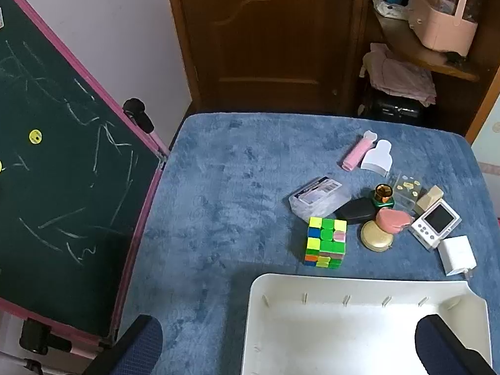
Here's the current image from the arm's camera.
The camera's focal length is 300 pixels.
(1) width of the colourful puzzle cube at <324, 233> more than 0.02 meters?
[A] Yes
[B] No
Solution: A
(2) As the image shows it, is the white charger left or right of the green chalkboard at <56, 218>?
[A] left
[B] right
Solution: B
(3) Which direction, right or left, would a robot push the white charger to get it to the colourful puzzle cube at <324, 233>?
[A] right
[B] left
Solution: B
